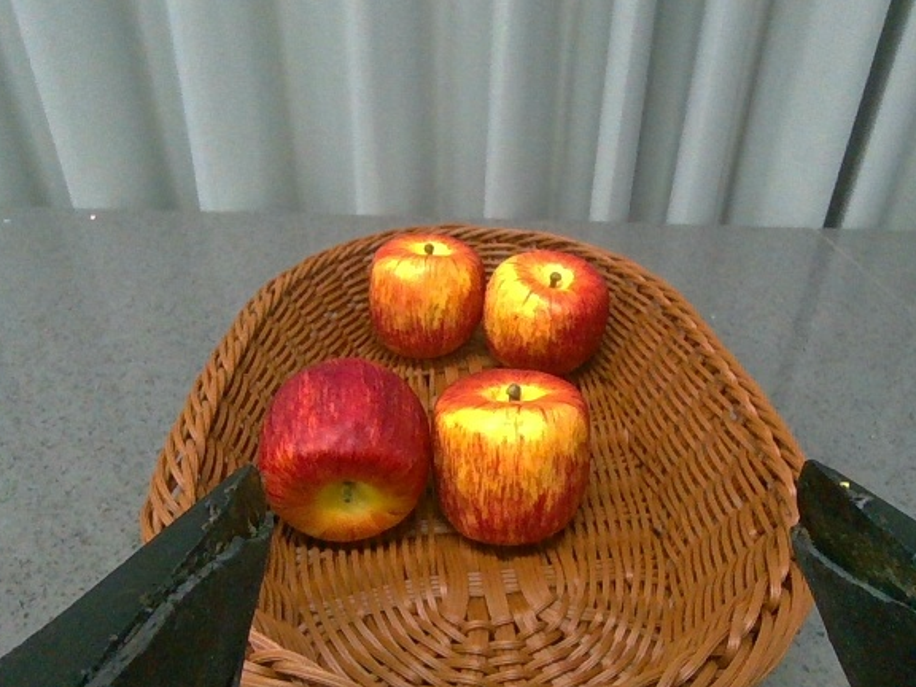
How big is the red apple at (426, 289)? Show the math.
True size ≈ 7.7 cm
Edges: (426, 232), (426, 357)
Size in the image = 357 − 232 = 125 px
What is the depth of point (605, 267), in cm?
39.3
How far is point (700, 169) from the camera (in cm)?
63.4
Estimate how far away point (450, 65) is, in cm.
62.6
